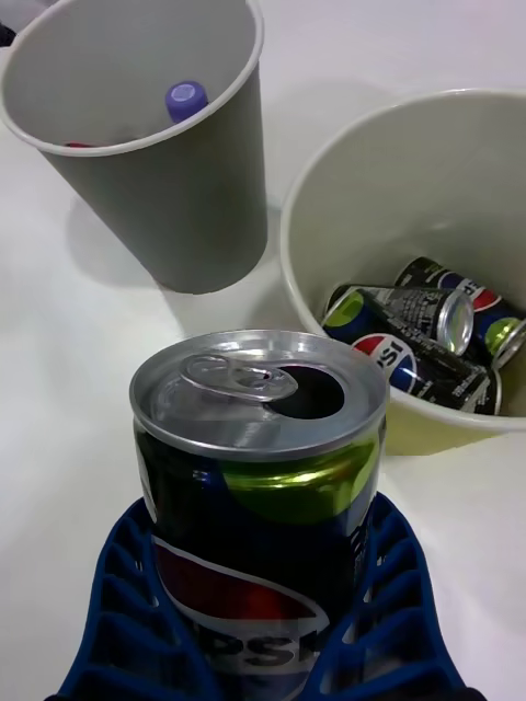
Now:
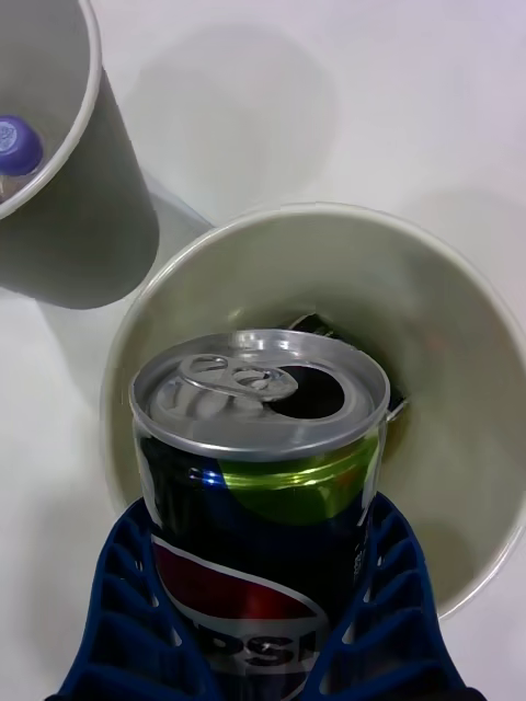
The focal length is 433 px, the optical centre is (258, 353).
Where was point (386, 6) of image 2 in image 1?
[452, 55]
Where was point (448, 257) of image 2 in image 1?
out of view
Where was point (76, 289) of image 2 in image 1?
[205, 257]
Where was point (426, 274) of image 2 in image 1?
out of view
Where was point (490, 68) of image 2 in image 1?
out of view
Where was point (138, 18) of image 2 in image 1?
hidden
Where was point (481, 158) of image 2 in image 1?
out of view
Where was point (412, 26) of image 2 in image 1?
[477, 65]
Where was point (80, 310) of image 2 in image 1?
[198, 295]
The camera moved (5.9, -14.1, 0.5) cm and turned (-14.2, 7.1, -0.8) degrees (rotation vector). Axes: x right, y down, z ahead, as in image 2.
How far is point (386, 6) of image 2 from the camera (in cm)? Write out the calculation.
In image 1: (452, 55)
Lens distortion: too large to triangulate
Depth by eye ~ 49.1 cm
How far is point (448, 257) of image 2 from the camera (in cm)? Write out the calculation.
In image 1: out of view, so can't triangulate
Depth by eye ~ 21.3 cm
